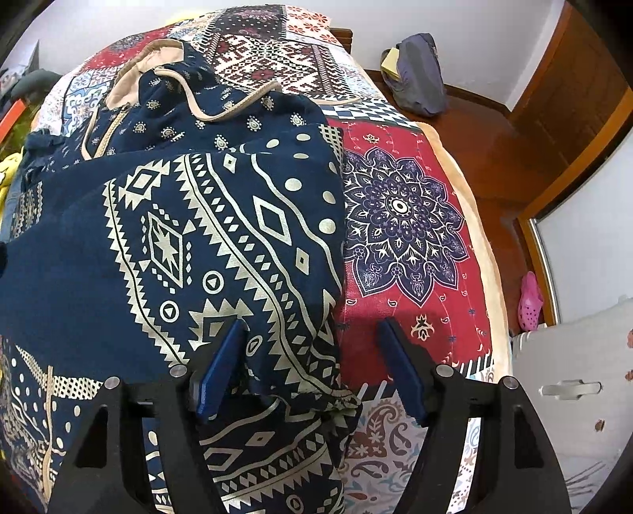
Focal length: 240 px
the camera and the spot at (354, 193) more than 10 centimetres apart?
yes

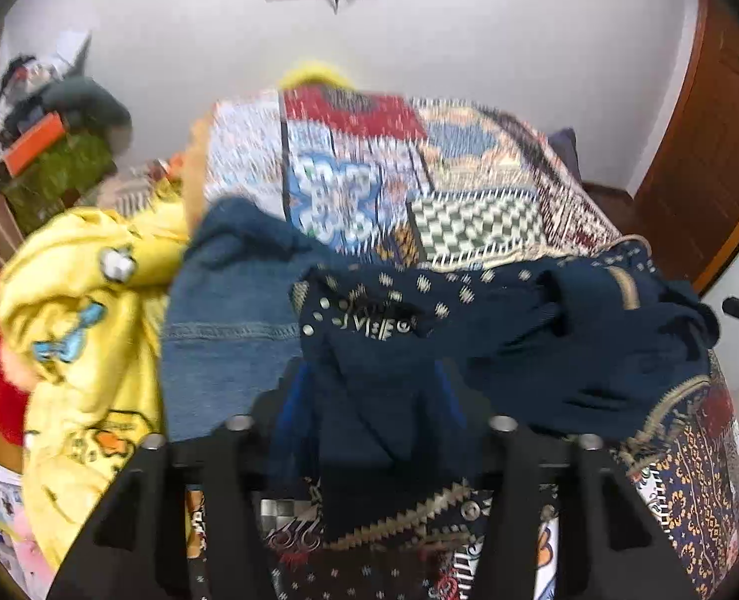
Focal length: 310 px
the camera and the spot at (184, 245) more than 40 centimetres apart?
no

